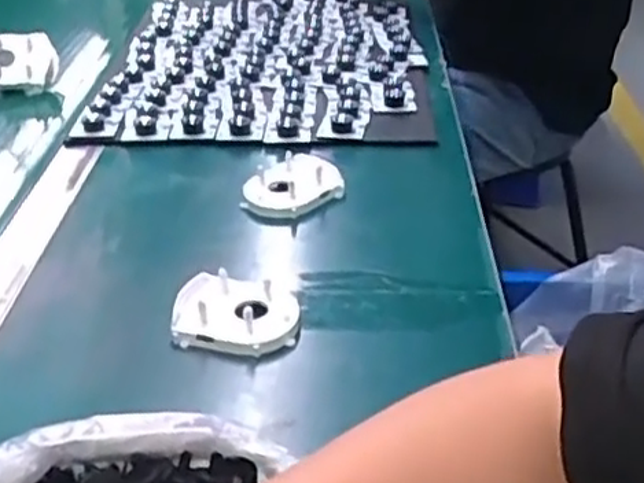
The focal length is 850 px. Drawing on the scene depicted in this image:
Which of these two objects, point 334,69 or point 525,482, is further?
point 334,69

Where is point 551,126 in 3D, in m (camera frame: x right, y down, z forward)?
(0.329, -0.165, 1.228)

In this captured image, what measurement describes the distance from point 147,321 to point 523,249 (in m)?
1.155

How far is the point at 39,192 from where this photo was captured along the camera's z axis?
741 millimetres

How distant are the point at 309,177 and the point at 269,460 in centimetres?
32.5

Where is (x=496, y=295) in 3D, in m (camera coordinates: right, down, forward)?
(0.122, 0.037, 0.603)

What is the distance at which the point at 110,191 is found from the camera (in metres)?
0.727

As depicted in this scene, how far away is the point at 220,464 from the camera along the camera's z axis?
440 mm

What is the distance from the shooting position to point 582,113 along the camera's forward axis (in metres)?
1.223

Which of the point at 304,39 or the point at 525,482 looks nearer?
the point at 525,482

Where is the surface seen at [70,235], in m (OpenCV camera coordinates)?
(-0.198, -0.005, 0.668)

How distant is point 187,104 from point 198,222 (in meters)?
0.193

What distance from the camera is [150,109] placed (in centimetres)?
82.4

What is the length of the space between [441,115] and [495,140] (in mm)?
428

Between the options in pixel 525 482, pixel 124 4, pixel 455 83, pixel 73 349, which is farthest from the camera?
pixel 124 4

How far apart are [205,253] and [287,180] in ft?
0.337

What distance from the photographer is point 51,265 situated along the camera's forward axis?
633 mm

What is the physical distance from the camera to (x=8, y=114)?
929 mm

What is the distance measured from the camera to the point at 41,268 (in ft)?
2.064

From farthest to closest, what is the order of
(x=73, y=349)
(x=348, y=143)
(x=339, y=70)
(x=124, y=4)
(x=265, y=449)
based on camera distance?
(x=124, y=4) > (x=339, y=70) > (x=348, y=143) > (x=73, y=349) > (x=265, y=449)

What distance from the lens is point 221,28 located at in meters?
1.028

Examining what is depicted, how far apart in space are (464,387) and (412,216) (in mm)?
332

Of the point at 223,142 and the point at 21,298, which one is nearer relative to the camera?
the point at 21,298
